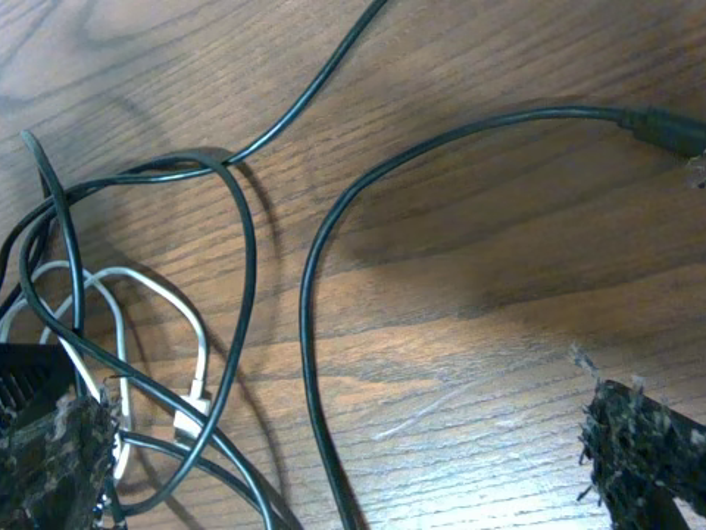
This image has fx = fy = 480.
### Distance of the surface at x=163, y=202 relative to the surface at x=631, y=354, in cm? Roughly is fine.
The distance is about 21 cm.

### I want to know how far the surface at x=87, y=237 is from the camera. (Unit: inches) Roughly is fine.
The surface at x=87, y=237 sits about 10 in away.

